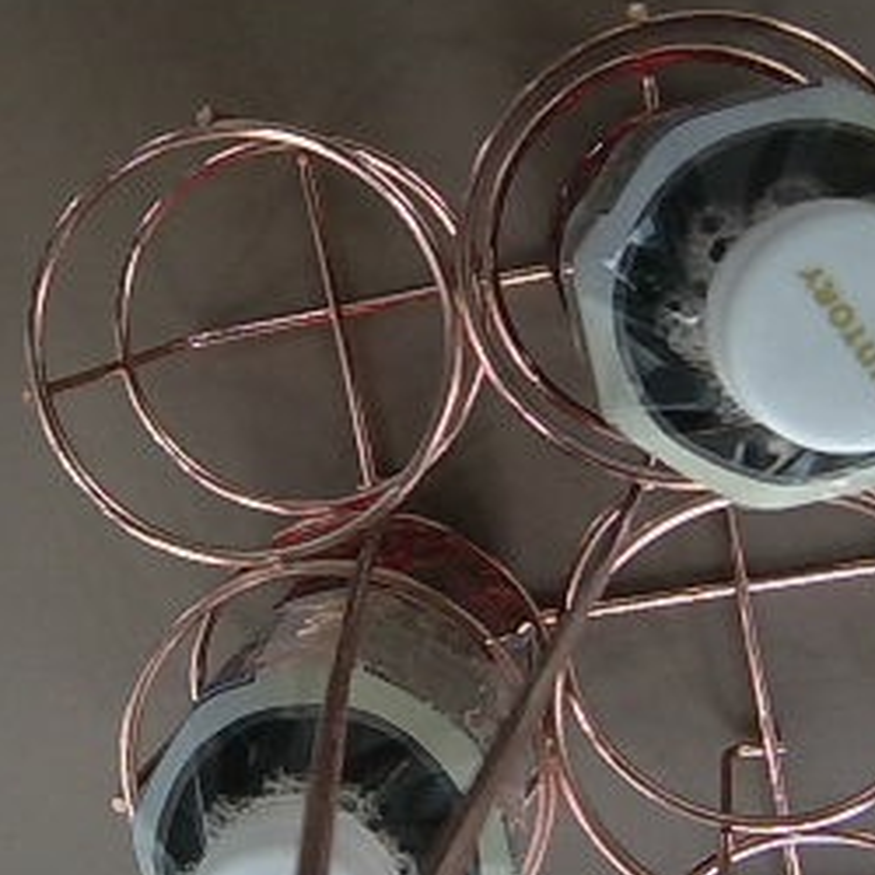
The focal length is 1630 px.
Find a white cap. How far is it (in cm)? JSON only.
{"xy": [841, 313], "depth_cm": 19.5}
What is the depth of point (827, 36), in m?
0.393
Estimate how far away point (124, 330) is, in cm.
43.8
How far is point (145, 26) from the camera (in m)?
0.429
